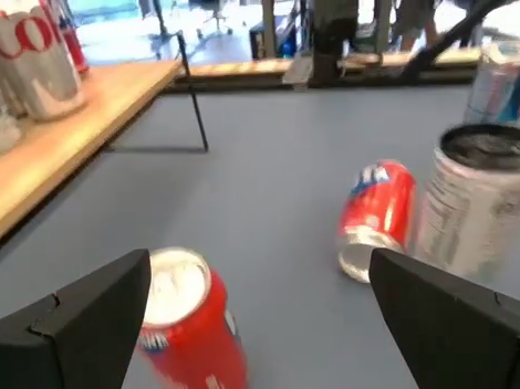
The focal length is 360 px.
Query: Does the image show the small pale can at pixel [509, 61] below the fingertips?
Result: Nope.
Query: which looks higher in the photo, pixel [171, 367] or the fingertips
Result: The fingertips.
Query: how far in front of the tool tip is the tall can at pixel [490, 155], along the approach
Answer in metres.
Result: 0.101 m.
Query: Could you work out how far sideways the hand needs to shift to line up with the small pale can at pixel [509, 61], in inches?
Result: 10.7 in right.
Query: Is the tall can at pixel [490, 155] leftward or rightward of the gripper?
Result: Right.
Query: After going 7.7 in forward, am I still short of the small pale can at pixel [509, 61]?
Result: Yep.
